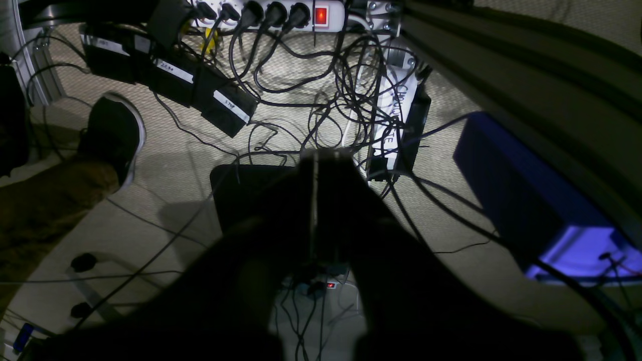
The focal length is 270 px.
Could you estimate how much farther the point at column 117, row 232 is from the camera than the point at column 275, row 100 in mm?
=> 334
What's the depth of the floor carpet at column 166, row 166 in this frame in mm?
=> 861
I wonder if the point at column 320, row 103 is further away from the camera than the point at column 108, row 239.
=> no
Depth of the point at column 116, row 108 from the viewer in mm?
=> 702
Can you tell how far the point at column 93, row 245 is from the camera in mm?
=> 1109
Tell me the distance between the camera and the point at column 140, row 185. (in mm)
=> 909
